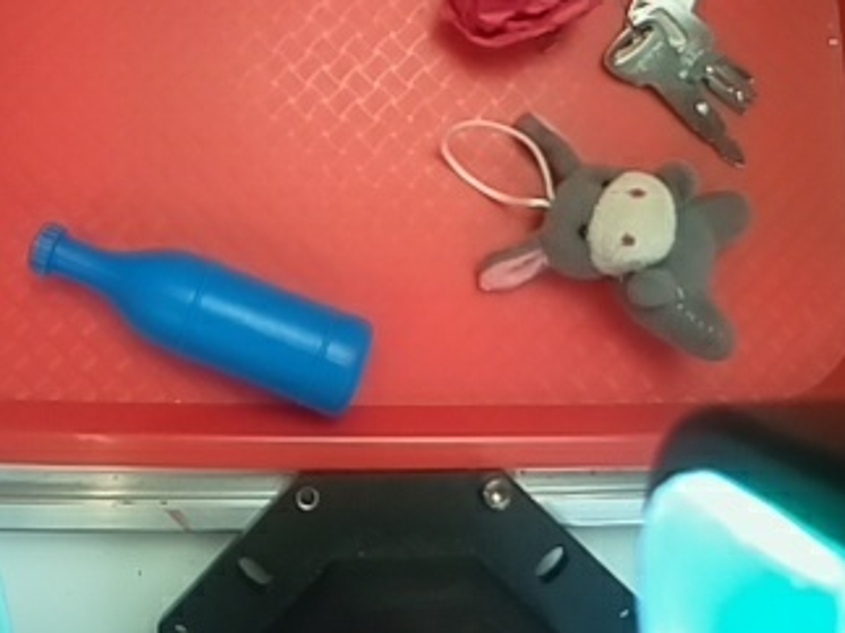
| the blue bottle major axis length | 11.2 cm. |
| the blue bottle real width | 3.2 cm. |
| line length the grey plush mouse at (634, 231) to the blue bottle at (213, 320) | 13.0 cm. |
